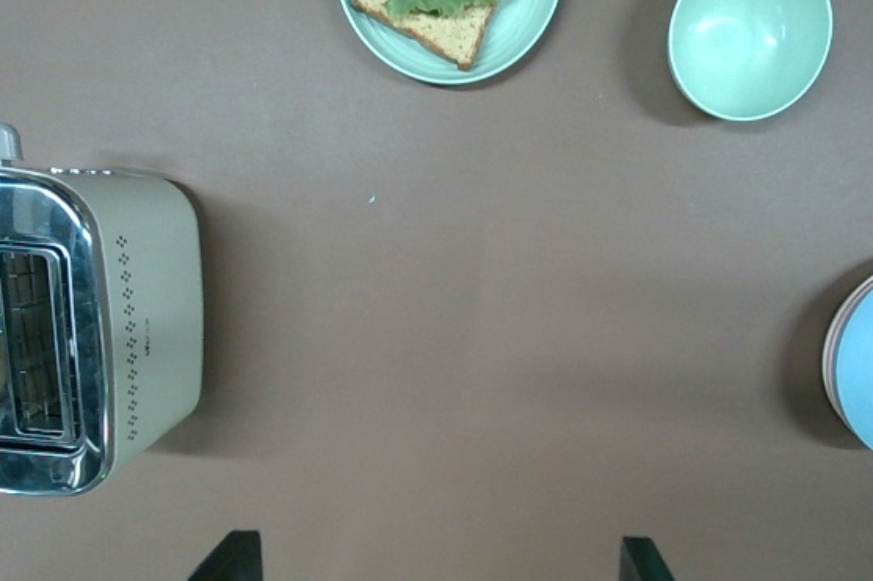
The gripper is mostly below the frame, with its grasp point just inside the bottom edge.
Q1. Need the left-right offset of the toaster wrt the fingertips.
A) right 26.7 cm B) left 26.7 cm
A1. B) left 26.7 cm

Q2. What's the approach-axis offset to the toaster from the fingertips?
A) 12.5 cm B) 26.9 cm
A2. B) 26.9 cm

